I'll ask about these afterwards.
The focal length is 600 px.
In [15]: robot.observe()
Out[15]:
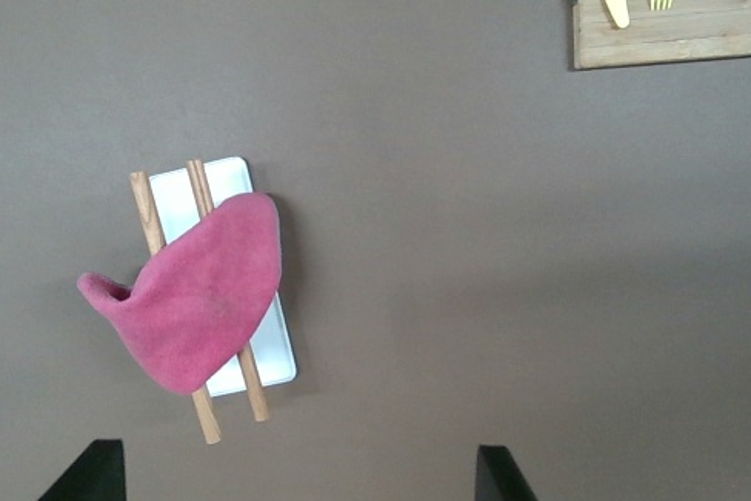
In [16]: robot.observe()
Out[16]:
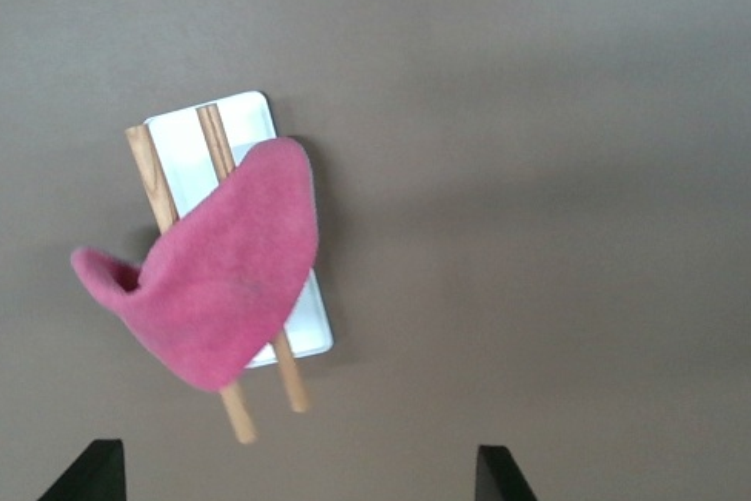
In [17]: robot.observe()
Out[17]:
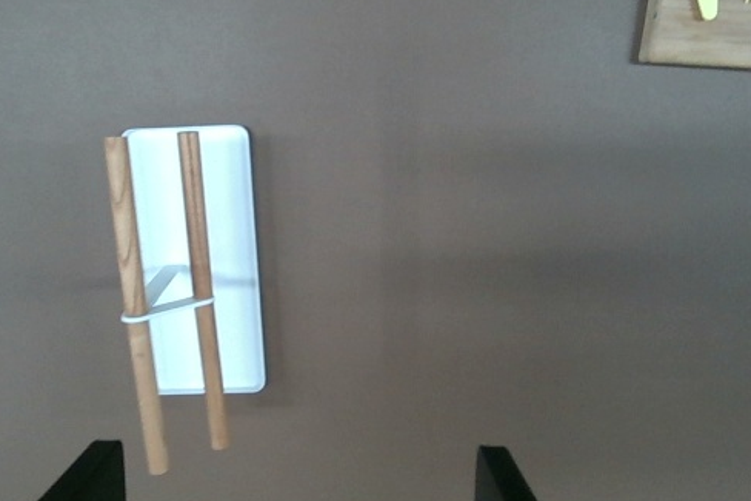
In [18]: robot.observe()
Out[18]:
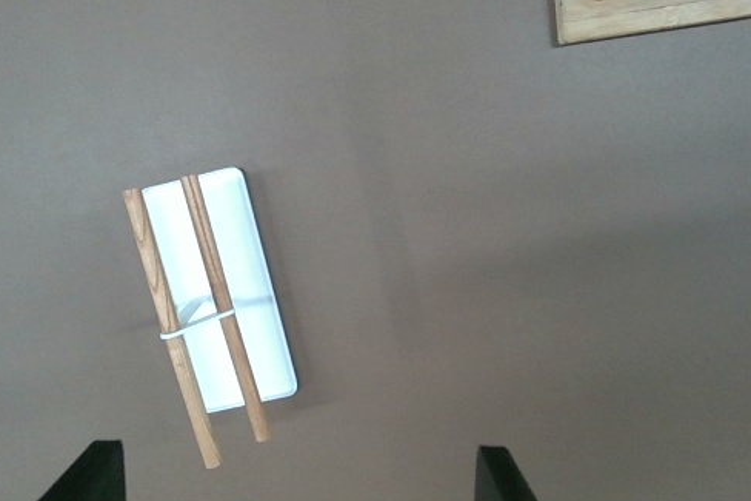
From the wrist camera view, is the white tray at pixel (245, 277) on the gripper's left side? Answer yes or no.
Yes.
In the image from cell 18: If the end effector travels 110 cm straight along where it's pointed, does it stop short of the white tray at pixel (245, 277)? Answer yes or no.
No.
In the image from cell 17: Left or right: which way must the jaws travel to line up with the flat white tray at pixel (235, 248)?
left
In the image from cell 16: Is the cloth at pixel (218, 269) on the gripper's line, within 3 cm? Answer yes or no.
No.
